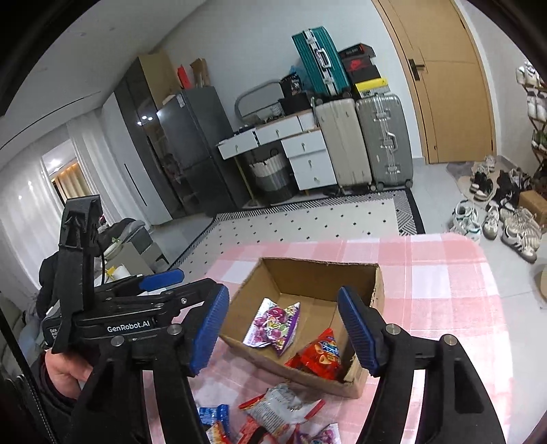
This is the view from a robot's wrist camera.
| range the silver-red pack at x=280, y=403 to the point at x=162, y=177 (m) | 3.09 |
| distance from camera to the silver-red pack at x=280, y=403 (m) | 0.19 |
| the point at x=312, y=295 depth estimate (m) | 0.36 |
